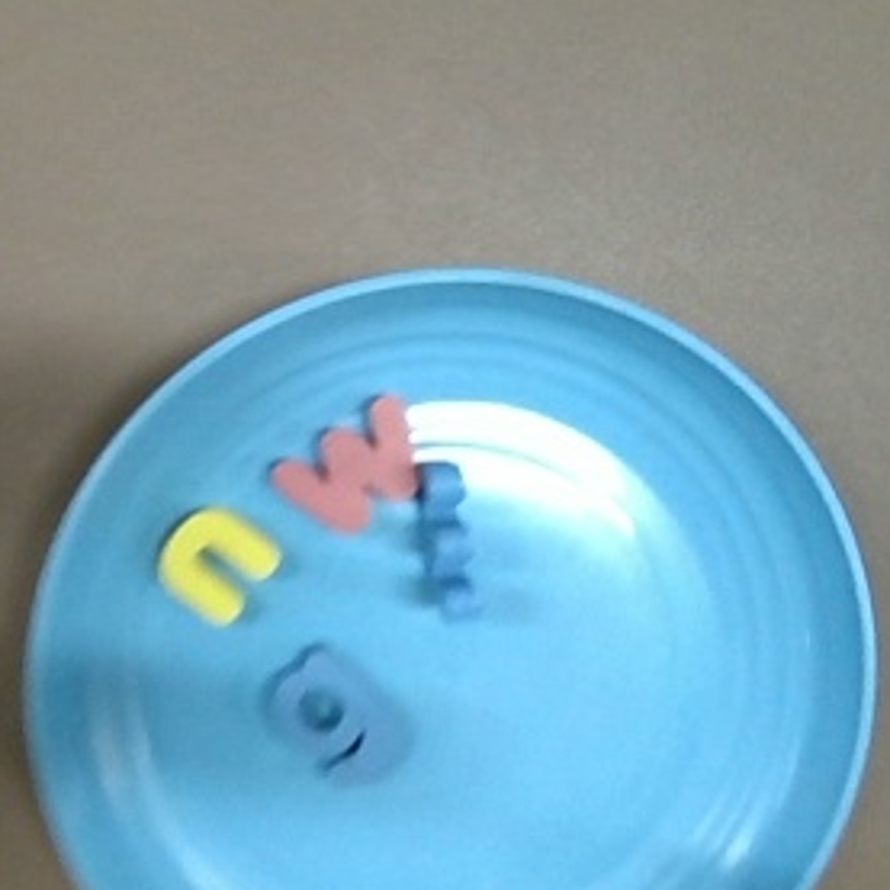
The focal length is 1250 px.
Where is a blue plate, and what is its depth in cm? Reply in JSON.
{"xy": [599, 801], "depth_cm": 31.3}
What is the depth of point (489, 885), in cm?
31.5
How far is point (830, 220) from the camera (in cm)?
29.4
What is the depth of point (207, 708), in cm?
30.7
